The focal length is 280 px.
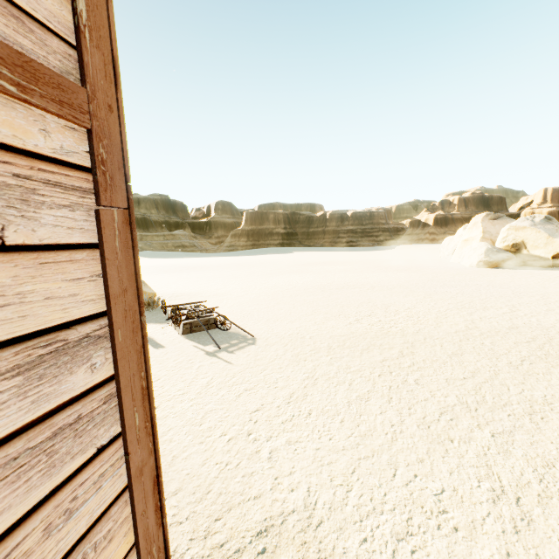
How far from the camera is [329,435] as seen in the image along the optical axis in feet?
15.0

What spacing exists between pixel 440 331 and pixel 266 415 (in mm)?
7035

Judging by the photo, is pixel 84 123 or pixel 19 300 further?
pixel 84 123

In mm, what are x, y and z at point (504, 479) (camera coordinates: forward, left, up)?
(3605, -2901, -2586)

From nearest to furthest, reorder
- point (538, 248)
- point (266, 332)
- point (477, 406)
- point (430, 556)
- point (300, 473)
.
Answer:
point (430, 556) → point (300, 473) → point (477, 406) → point (266, 332) → point (538, 248)

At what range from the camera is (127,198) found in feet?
3.97

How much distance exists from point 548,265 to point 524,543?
30.6 metres

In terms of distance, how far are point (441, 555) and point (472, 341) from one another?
273 inches

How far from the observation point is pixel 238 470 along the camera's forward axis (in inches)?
155

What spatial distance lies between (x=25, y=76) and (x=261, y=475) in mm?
4472

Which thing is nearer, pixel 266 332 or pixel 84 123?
pixel 84 123

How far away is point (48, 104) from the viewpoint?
35.2 inches

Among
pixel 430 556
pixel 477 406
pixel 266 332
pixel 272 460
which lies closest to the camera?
pixel 430 556

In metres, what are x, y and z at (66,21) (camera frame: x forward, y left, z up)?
(0.98, 0.74, 0.90)

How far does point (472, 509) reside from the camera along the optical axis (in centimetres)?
323

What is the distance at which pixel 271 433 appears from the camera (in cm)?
466

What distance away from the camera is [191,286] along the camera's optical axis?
21.8 meters

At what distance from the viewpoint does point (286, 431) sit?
4707 millimetres

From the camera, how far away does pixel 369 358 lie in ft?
24.4

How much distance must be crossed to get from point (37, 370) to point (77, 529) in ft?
2.04

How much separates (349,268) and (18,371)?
31.4 meters

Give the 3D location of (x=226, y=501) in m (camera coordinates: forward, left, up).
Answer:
(3.45, 0.65, -2.75)

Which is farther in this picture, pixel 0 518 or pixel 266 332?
pixel 266 332
